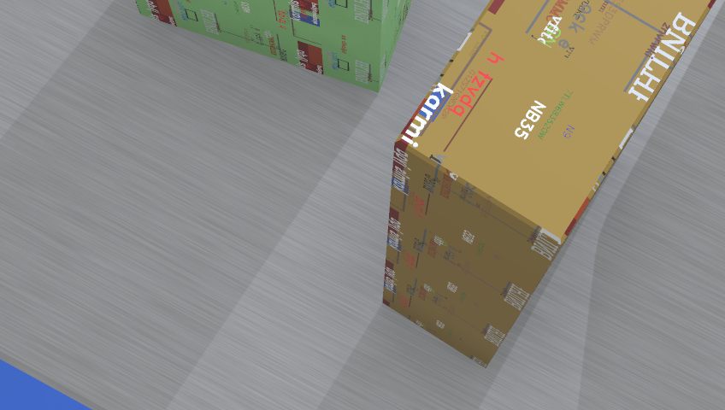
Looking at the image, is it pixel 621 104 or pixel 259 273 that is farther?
pixel 259 273

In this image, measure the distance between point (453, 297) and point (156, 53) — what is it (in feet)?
0.50

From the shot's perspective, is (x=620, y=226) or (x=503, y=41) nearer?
(x=503, y=41)

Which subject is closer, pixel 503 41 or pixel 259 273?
pixel 503 41

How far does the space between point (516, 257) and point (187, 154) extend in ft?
0.61

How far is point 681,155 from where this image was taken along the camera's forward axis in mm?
460

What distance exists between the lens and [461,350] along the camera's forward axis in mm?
439

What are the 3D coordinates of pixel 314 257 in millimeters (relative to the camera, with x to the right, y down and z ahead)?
(-16, 17, 452)

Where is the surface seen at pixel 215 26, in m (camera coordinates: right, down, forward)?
(-0.048, -0.059, 0.457)

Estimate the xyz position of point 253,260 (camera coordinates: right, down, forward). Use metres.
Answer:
(-0.035, 0.018, 0.451)

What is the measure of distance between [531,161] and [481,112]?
1.4 cm

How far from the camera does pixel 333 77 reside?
0.47 meters

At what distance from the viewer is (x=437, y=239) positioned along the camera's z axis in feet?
1.08

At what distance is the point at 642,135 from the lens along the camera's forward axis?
18.19 inches

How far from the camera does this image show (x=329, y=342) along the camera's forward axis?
44.5cm

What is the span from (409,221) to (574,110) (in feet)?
0.21

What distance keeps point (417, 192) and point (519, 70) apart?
0.04 m

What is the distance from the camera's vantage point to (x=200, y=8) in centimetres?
44.7

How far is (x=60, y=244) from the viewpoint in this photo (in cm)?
45.3

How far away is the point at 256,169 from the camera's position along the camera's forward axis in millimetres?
459
